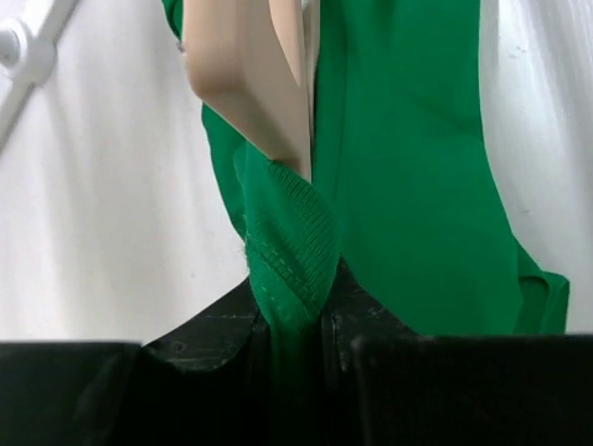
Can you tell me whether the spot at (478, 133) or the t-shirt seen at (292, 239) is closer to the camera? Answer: The t-shirt seen at (292, 239).
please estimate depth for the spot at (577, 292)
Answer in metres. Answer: ~0.250m.
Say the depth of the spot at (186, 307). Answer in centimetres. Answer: ~40.8cm.
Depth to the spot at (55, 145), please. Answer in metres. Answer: ~0.488m.
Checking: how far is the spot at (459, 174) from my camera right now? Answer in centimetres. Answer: ~24.7cm.
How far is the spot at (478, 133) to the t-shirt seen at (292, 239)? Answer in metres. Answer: ~0.195m.
